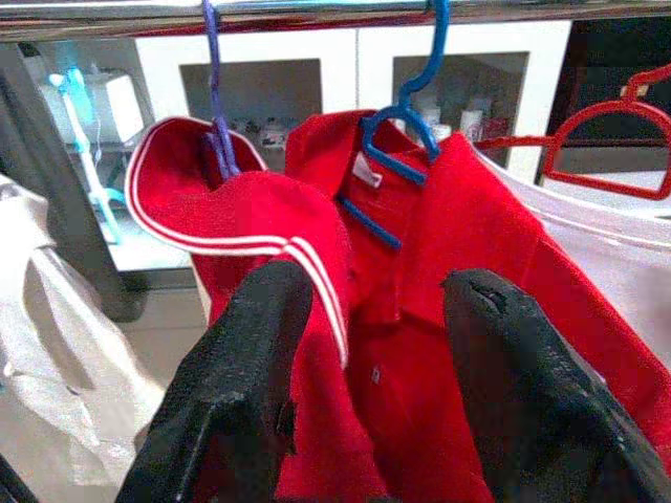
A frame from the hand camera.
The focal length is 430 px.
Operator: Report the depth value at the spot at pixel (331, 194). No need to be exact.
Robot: Roughly 295 mm
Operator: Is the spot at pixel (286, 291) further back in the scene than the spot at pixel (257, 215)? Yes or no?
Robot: No
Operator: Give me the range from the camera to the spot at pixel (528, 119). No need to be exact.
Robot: Roughly 781 mm
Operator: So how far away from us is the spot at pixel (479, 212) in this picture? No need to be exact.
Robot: Roughly 226 mm
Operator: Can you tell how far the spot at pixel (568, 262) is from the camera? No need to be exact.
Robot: Roughly 208 mm
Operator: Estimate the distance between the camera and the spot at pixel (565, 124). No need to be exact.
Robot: Roughly 293 mm
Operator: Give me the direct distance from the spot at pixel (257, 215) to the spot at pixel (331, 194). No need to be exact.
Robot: Roughly 114 mm
